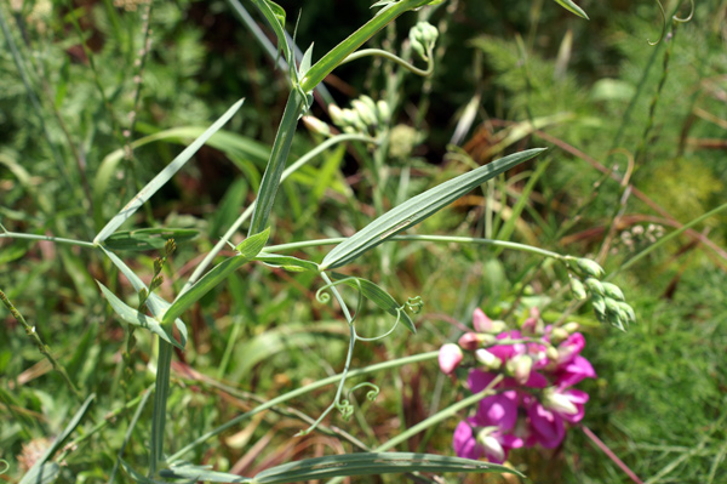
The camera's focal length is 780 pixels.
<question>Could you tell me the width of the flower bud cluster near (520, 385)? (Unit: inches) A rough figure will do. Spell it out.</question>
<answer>two inches</answer>
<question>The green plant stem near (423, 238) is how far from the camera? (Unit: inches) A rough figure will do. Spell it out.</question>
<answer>ten inches</answer>
